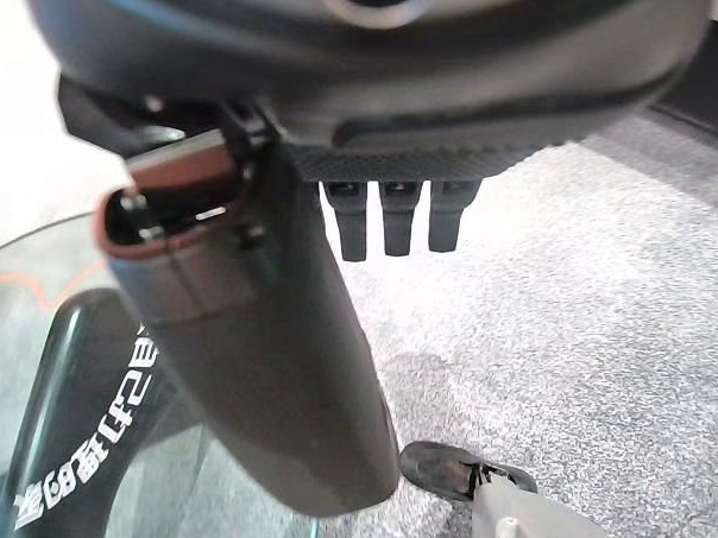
What is the distance between the camera and the point at (528, 297)? Report lengths in millimetres. No need to be exact.
=> Looks like 597 millimetres.
Which is closest to the camera between the point at (490, 423) and the point at (530, 223)?
=> The point at (490, 423) is the nearer one.
Camera distance of the point at (716, 169)? Report lengths in millimetres. No need to be exact.
=> It's roughly 611 millimetres from the lens.
